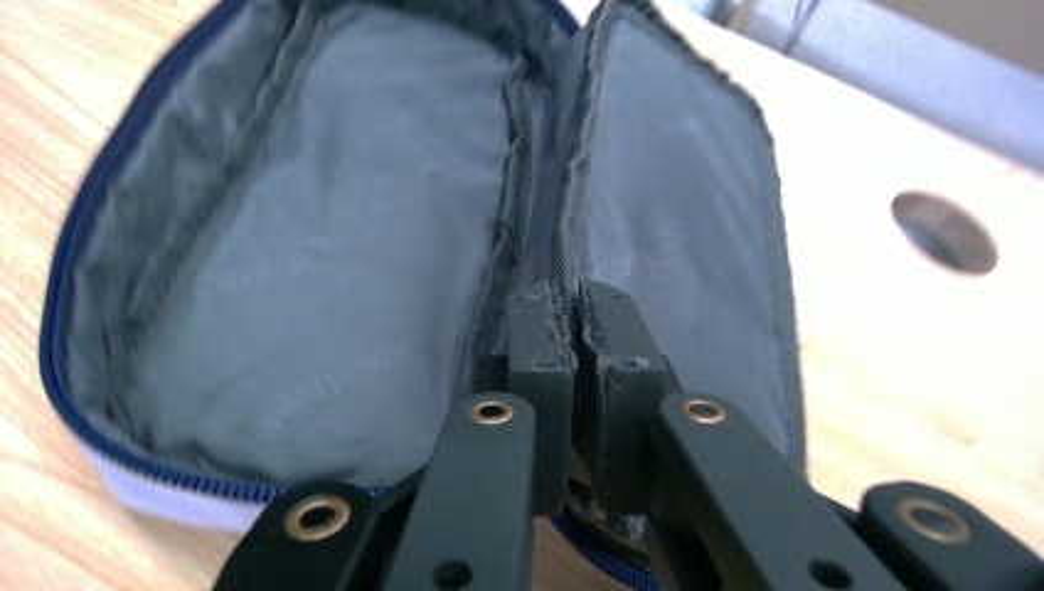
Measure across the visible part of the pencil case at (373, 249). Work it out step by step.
Real span ≈ 22.5 cm
Edge pixels: (49, 284), (779, 206)
Apparent span = √((779 − 49)² + (284 − 206)²) = 734 px
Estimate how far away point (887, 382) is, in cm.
18.9
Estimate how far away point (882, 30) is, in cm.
154.5
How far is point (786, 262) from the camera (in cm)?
19.6
